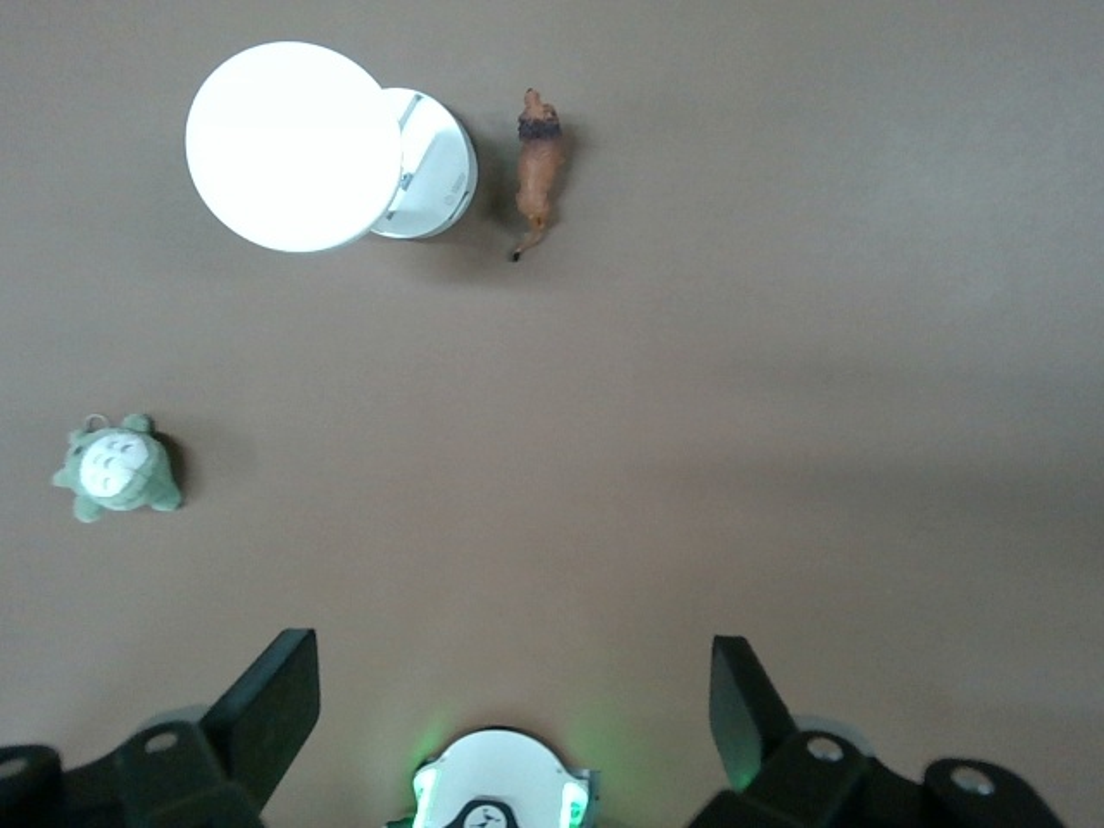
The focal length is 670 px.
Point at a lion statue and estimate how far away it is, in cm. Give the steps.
Pixel: (539, 166)
Opposite edges: (538, 242), (542, 101)
Span in pixels = √((542 − 538)² + (242 − 101)²) = 141 px
Physical span ≈ 11.9 cm
Depth = focal length × physical span / span in pixels = 670 × 11.9 / 141 = 56.5 cm
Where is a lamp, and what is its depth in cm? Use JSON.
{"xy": [295, 149], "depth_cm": 36.6}
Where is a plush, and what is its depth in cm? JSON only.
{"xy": [116, 473], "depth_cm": 60.4}
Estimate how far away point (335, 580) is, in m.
0.683
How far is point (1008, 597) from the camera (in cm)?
63.5
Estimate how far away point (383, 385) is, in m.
0.629
